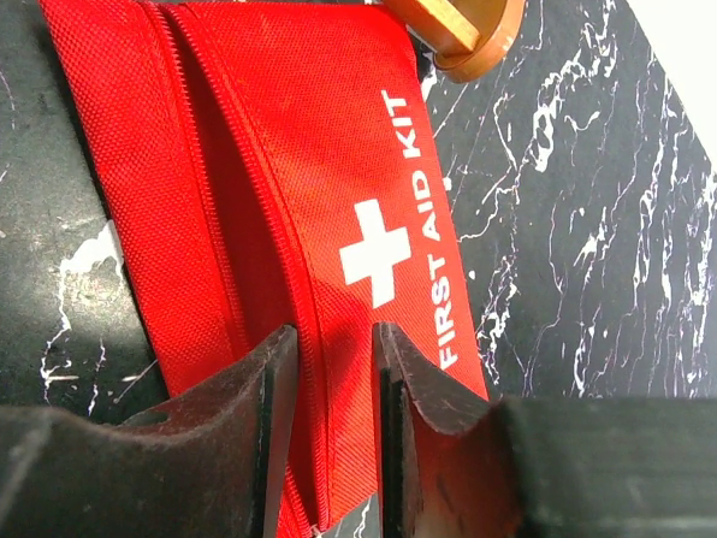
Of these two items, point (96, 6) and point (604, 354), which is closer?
point (96, 6)

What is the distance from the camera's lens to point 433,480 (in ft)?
0.18

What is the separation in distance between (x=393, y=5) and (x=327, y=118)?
7.2 centimetres

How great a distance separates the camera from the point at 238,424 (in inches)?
2.84

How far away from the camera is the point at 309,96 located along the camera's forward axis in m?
0.15

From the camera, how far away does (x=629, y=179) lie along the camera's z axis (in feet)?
1.21

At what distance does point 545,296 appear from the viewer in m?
0.29

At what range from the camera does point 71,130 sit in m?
0.14

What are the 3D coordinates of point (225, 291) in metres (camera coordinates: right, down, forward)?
(-0.042, 0.007, 0.149)

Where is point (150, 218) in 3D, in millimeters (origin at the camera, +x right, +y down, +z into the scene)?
(-60, -15, 138)

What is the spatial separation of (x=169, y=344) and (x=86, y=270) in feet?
0.10

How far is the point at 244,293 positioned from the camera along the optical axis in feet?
0.49

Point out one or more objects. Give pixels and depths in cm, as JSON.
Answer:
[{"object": "red first-aid pouch", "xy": [323, 189], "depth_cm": 14.7}]

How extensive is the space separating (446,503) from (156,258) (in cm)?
11.4

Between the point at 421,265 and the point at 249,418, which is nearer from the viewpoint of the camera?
the point at 249,418

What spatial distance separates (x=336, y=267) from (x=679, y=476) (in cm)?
12.1

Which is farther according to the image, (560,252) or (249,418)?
(560,252)

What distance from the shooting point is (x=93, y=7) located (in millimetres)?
125
